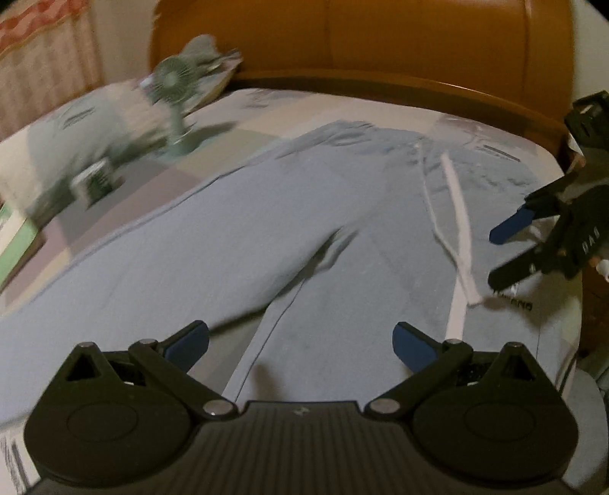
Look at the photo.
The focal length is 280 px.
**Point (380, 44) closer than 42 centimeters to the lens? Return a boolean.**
false

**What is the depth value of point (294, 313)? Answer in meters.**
0.226 meters

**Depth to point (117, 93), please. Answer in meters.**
0.515 meters

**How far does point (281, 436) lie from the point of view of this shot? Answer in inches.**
1.9 inches

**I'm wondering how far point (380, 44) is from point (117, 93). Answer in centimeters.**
66.4 centimeters

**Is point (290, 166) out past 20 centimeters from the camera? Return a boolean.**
true

